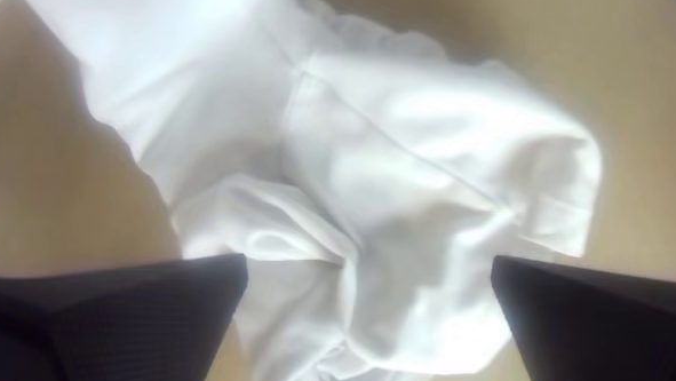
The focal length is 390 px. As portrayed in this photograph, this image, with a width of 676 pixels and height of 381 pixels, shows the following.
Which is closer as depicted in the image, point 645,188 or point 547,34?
point 645,188

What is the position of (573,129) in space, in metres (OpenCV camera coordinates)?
(0.113, -0.028, 0.163)

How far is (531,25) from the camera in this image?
0.233 m

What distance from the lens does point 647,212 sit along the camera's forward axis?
203 millimetres

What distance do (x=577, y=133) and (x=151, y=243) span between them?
299mm

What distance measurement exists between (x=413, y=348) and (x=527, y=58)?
0.647 ft

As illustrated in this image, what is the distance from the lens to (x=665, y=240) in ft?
0.648

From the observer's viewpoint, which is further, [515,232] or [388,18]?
[388,18]

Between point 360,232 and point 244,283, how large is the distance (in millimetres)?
119

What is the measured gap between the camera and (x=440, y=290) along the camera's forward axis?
0.611ft

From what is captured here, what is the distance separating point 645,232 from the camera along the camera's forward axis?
202mm

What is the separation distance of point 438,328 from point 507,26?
0.202 meters

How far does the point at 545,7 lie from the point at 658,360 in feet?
0.875

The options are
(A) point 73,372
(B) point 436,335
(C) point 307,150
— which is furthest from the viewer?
(C) point 307,150

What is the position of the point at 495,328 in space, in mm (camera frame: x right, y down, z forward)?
(82, 75, 189)

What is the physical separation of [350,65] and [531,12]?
14.8cm

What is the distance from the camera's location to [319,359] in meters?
0.201

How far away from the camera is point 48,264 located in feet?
1.053

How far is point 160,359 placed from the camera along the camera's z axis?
6.7cm

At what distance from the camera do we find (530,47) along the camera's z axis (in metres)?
0.233

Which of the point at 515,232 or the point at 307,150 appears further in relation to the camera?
the point at 307,150

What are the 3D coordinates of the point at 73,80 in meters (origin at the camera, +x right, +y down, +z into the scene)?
(-0.280, -0.108, 0.332)

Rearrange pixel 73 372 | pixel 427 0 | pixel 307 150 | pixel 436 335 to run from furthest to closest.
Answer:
pixel 427 0 → pixel 307 150 → pixel 436 335 → pixel 73 372
